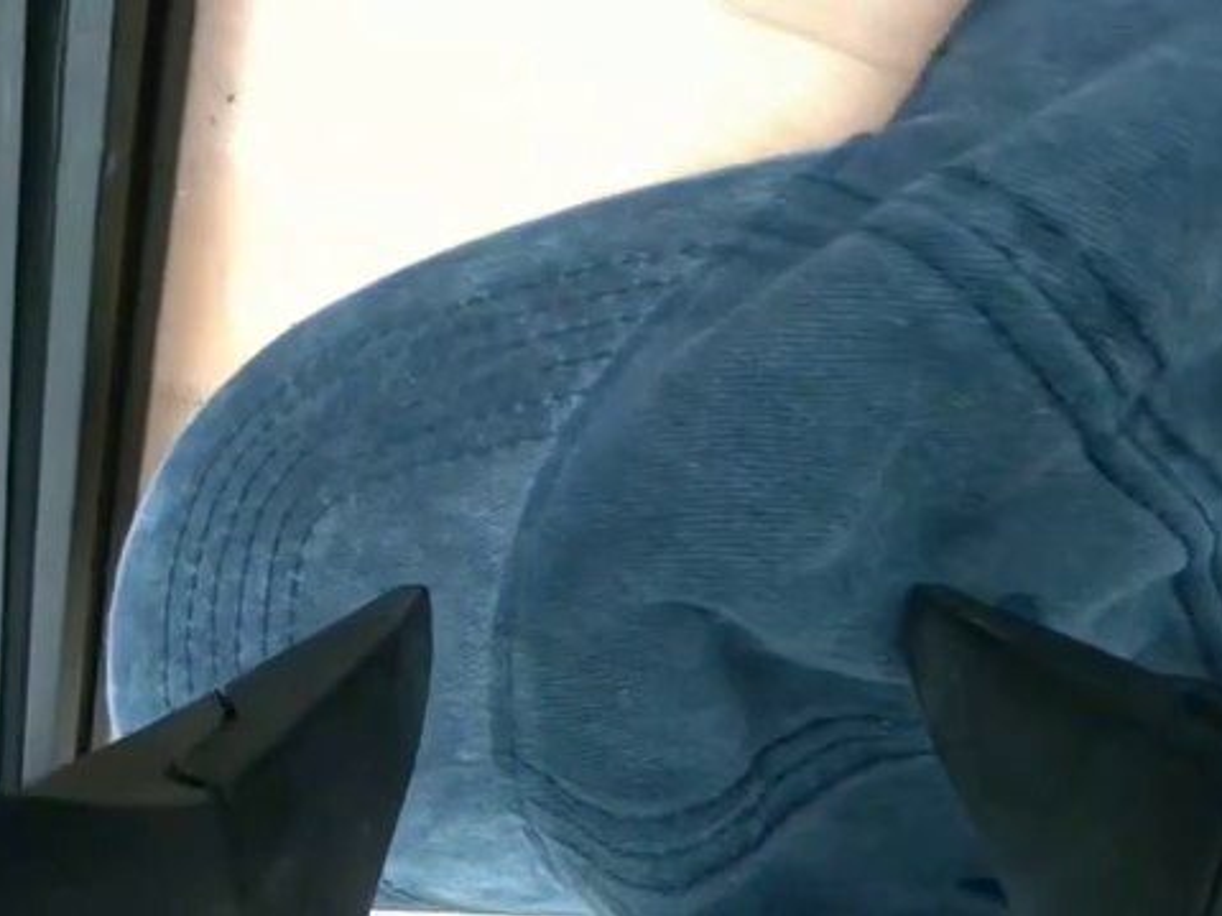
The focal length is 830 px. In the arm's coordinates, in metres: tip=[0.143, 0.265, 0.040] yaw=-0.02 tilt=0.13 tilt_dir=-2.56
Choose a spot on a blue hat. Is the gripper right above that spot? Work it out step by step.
Blue hat: pixel (838, 486)
Spot straight below the gripper: (665, 598)
Gap right in the picture ~ 0.022 m
Gap up in the picture ~ 0.017 m
Picture right, in the arm's axes = (cos(yaw), sin(yaw)) = (cos(-0.02), sin(-0.02)) = (1.000, -0.020)
Picture up, in the arm's axes = (-sin(yaw), cos(yaw)) = (0.020, 1.000)
Move = gap right * picture right + gap up * picture up = 0.022 * (1.000, -0.020) + 0.017 * (0.020, 1.000) = (0.022, 0.017) m
New position = tip + move = (0.143, 0.265) + (0.022, 0.017) = (0.165, 0.282) m
Distance to move = sqrt(0.022**2 + 0.017**2) = 0.028 m
Lined up (within 0.02 m)? 0.028 >= 0.02, so no
